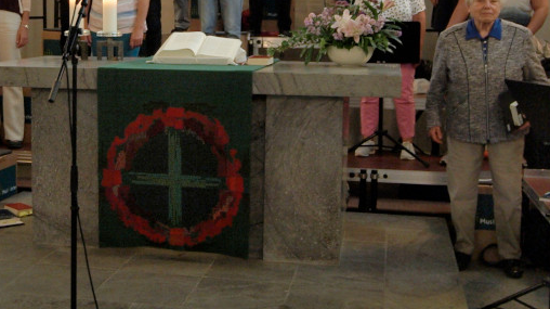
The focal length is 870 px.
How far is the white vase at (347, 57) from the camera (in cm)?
464.8
